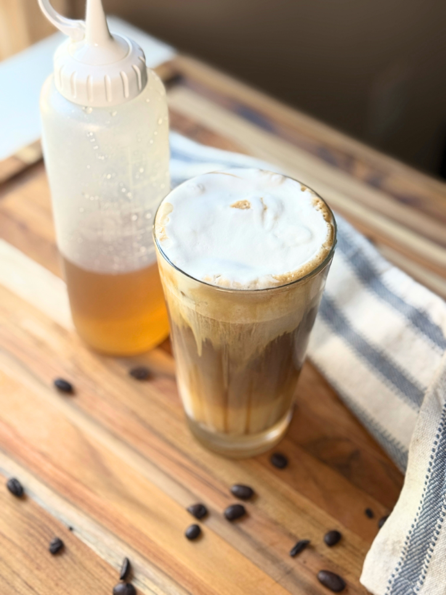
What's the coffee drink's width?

7.7 centimetres.

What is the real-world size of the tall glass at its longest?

13.7 centimetres.

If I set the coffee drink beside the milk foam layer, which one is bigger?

The coffee drink.

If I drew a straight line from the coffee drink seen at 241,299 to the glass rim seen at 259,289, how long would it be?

1.2 centimetres.

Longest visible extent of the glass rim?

8.6 centimetres.

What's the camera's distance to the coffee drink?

45.9 centimetres.

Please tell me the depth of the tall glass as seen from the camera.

49.4 centimetres.

